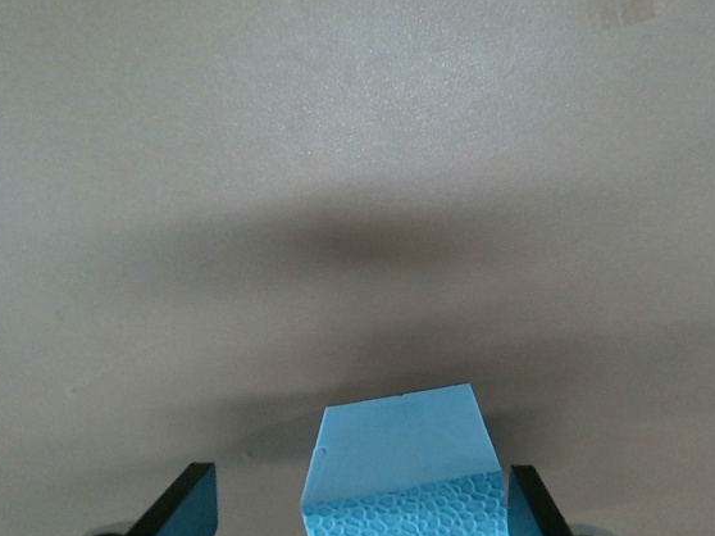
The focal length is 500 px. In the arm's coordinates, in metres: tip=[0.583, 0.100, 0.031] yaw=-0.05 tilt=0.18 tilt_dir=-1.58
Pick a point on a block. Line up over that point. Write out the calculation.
Block: at (404, 487)
Spot straight below the gripper: (363, 475)
Offset right in the picture ≈ 0.014 m
Offset up in the picture ≈ 0.010 m (measured in the arm's xy plane; from this camera angle, the point appears below the landing spot)
Picture right, in the arm's axes = (cos(yaw), sin(yaw)) = (cos(-0.05), sin(-0.05)) = (0.999, -0.050)
Picture up, in the arm's axes = (-sin(yaw), cos(yaw)) = (0.050, 0.999)
Move = offset right × picture right + offset up × picture up = 0.014 × (0.999, -0.050) + 0.010 × (0.050, 0.999) = (0.014, 0.009) m
Goal = tip + move = (0.583, 0.100) + (0.014, 0.009) = (0.597, 0.109) m
Distance to move = √(0.014² + 0.009²) = 0.017 m
Lined up before the move (within 0.02 m)? 0.017 < 0.02, so yes
